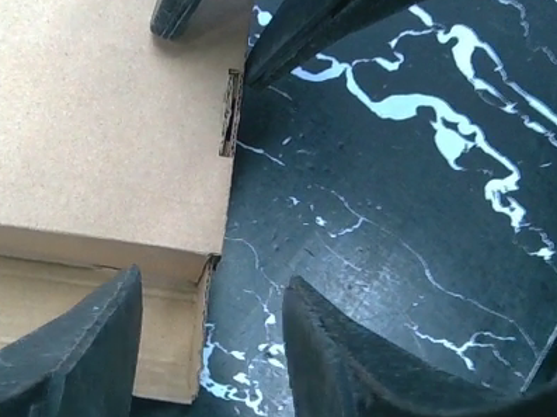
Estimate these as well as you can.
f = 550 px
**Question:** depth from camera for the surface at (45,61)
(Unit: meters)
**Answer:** The depth is 0.165 meters.

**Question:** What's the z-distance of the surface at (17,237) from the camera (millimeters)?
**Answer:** 160 millimeters, roughly.

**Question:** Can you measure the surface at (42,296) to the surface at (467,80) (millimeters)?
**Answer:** Roughly 201 millimeters in a straight line.

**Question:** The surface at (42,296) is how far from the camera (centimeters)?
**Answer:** Approximately 18.1 centimeters.

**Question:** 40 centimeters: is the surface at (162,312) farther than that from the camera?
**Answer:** no

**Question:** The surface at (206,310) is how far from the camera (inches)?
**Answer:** That's 8.1 inches.

